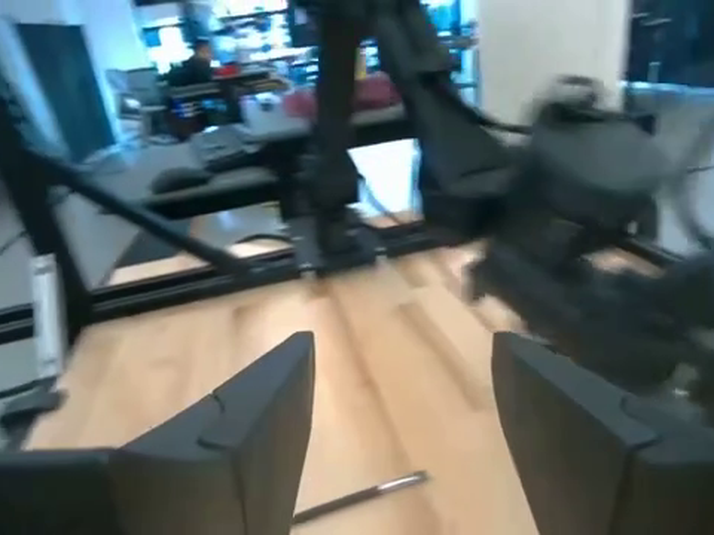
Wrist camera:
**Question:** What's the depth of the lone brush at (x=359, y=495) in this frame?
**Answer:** The depth is 36.0 cm.

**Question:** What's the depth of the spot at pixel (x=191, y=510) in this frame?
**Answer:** The depth is 4.4 cm.

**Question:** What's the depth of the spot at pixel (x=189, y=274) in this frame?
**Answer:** The depth is 71.7 cm.

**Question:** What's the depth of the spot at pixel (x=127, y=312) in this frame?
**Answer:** The depth is 66.2 cm.

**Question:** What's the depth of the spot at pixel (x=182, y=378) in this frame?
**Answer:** The depth is 52.1 cm.

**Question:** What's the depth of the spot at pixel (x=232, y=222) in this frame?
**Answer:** The depth is 95.7 cm.

